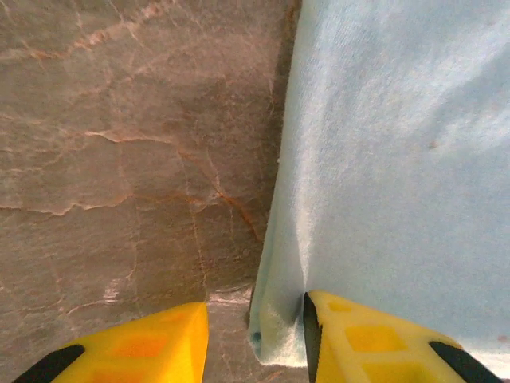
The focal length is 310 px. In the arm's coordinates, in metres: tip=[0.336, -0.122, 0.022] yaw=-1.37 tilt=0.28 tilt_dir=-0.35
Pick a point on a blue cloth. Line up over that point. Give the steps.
Blue cloth: at (390, 211)
Going straight down, the gripper lands at: (250, 291)
Offset right in the picture ≈ 0.046 m
Offset up in the picture ≈ 0.025 m
Picture right, in the arm's axes = (cos(yaw), sin(yaw)) = (cos(-1.37), sin(-1.37)) = (0.199, -0.980)
Picture up, in the arm's axes = (-sin(yaw), cos(yaw)) = (0.980, 0.199)
Move = offset right × picture right + offset up × picture up = 0.046 × (0.199, -0.980) + 0.025 × (0.980, 0.199) = (0.034, -0.040) m
Target = tip + move = (0.336, -0.122) + (0.034, -0.040) = (0.370, -0.162) m
Distance to move = √(0.034² + (-0.040)²) = 0.052 m
Lined up already (within 0.02 m)? 0.052 ≥ 0.02, so no
